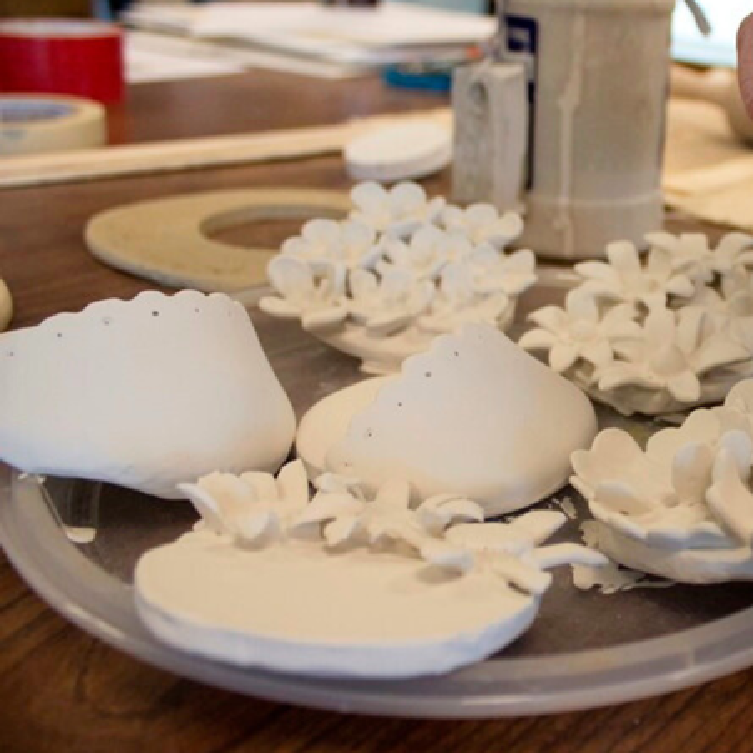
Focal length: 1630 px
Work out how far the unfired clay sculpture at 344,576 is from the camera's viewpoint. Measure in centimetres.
around 39.0 cm
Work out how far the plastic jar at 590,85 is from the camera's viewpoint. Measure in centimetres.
around 64.5 cm
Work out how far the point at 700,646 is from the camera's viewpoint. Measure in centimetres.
around 39.5 cm
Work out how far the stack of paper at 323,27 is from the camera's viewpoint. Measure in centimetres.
around 119.7 cm
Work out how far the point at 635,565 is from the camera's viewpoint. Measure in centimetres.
around 42.0 cm
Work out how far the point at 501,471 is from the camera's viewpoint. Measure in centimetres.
around 44.8 cm
